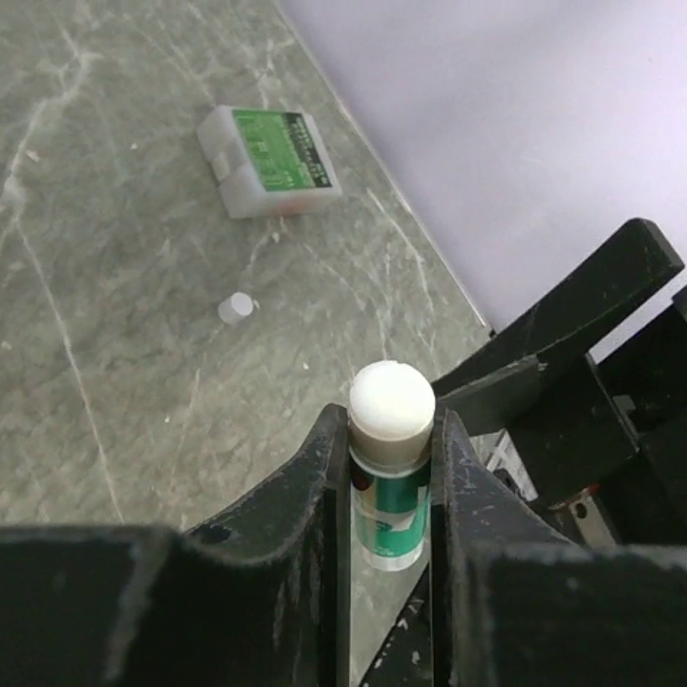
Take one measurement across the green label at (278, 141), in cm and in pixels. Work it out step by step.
Real size ≈ 7.4 cm
Opposite edges: (266, 111), (298, 189)
Size in pixels = √((298 - 266)² + (189 - 111)²) = 84 px
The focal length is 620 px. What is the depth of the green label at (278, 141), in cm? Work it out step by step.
Distance = focal length × real size / size in pixels = 620 × 7.4 / 84 = 54.6 cm
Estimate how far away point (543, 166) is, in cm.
68.2
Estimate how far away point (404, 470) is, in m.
0.13
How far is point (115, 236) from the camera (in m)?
0.45
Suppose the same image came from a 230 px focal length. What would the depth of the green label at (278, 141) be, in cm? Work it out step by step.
Distance = focal length × real size / size in pixels = 230 × 7.4 / 84 = 20.3 cm
